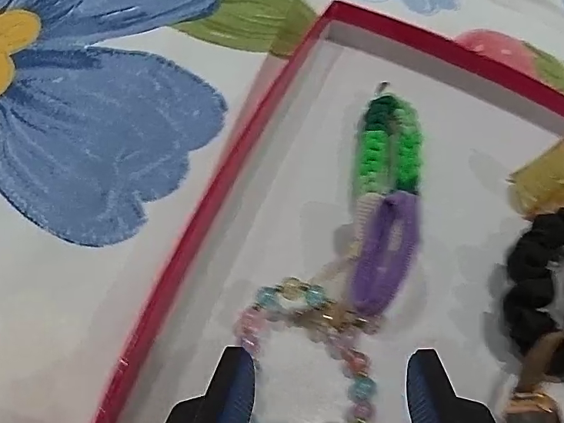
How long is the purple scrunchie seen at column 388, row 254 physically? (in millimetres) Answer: Looks like 50 millimetres.
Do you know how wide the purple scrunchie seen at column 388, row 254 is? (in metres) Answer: About 0.019 metres across.
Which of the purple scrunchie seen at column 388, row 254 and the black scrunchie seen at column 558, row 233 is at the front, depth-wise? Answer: The purple scrunchie is in front.
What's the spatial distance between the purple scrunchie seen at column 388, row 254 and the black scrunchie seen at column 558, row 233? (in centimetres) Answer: Roughly 9.2 centimetres.
